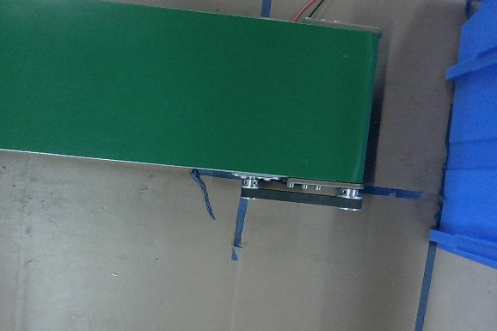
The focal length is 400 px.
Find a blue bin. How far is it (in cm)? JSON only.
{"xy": [467, 232], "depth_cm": 42.4}
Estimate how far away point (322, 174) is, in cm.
40.2
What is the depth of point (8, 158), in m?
0.46
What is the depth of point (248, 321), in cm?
48.4
